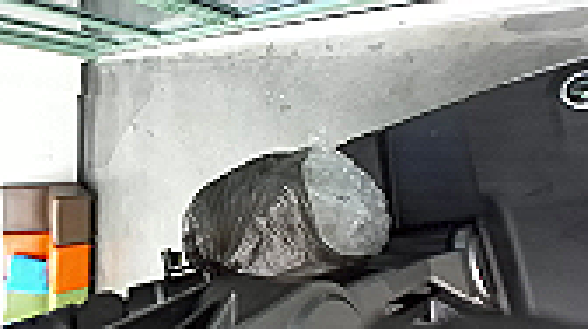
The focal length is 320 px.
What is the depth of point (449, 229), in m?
0.533
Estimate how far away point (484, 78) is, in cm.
77.9
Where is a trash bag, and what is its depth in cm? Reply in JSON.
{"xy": [257, 232], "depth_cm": 49.4}
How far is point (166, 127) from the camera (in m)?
2.288
